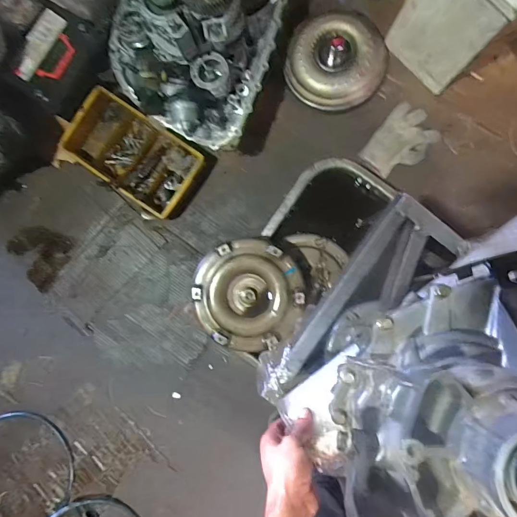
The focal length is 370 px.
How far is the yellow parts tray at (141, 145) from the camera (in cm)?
104.6
